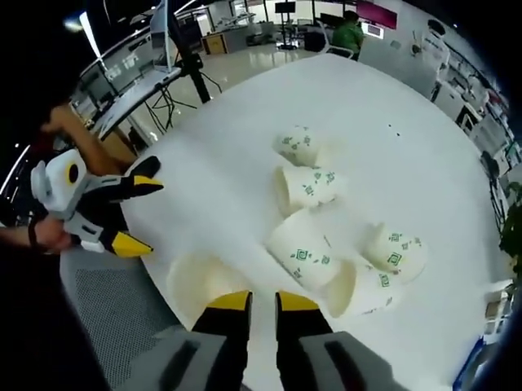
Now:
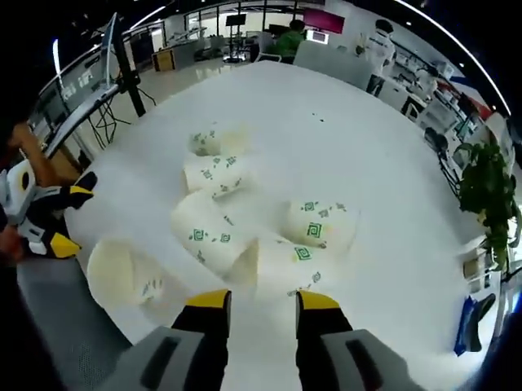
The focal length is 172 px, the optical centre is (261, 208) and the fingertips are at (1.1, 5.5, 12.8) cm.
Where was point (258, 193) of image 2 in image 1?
[344, 210]
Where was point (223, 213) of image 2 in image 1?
[322, 233]
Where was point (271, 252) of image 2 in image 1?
[364, 278]
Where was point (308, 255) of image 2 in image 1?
[388, 282]
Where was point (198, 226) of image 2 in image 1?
[303, 247]
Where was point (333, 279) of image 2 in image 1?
[399, 304]
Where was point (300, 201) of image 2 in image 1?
[388, 231]
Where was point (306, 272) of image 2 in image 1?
[383, 297]
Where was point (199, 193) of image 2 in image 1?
[304, 211]
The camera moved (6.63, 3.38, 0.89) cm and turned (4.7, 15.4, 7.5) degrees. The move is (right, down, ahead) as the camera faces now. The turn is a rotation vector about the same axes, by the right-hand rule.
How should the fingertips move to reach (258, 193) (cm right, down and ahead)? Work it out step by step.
Match in image 1: (344, 210)
Lens distortion: too large to triangulate
Depth ≈ 26.3 cm
Right of the camera = (x - centre x) · depth / focal length = (258 - 261) · 26.3 / 172 = -0.5 cm
Down from the camera = (y - centre y) · depth / focal length = (193 - 208) · 26.3 / 172 = -2.3 cm
Offset = (right, down, depth) - fingertips = (-0.5, -2.3, 26.3) - (1.1, 5.5, 12.8) = (-1.6, -7.8, 13.5) cm
Between the fingers? no
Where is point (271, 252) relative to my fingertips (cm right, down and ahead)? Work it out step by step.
Match in image 1: (364, 278)
Lens distortion: too large to triangulate
Depth ≈ 15.2 cm
Right of the camera = (x - centre x) · depth / focal length = (271 - 261) · 15.2 / 172 = 0.9 cm
Down from the camera = (y - centre y) · depth / focal length = (252 - 208) · 15.2 / 172 = 3.9 cm
Offset = (right, down, depth) - fingertips = (0.9, 3.9, 15.2) - (1.1, 5.5, 12.8) = (-0.2, -1.6, 2.4) cm
Between the fingers? no
